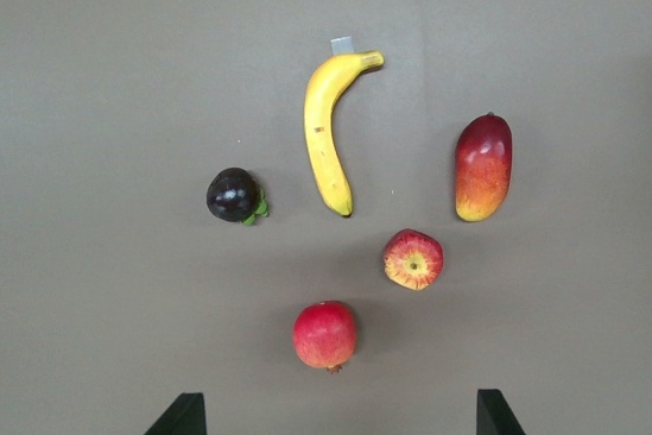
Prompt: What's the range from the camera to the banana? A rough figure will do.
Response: Around 51 centimetres

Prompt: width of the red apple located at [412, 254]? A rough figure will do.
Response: Around 7 centimetres

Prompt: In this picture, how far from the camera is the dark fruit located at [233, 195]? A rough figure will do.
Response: Around 51 centimetres

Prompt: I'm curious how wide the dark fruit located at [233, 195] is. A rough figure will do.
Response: Around 6 centimetres

